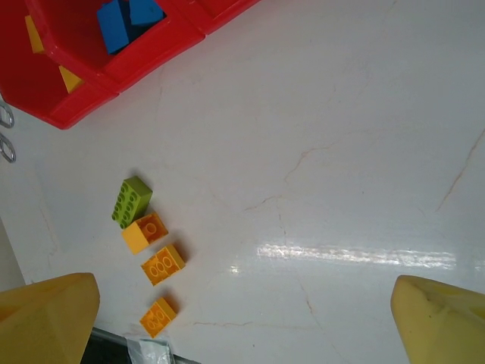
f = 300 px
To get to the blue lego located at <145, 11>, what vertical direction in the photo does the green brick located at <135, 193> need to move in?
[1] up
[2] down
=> [1]
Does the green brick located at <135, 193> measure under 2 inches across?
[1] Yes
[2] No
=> [1]
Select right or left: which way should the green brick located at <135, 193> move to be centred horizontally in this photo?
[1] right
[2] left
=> [1]
